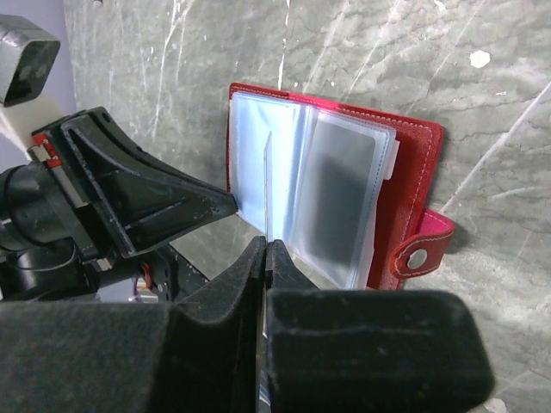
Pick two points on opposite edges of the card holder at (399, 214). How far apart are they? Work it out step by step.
Actual span ~ 9.4 cm
Opposite edges: (318, 268), (352, 107)
Apparent span = sqrt((352 - 318)**2 + (268 - 107)**2) = 165 px
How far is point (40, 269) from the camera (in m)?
0.35
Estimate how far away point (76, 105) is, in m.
0.58
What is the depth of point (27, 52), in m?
0.18
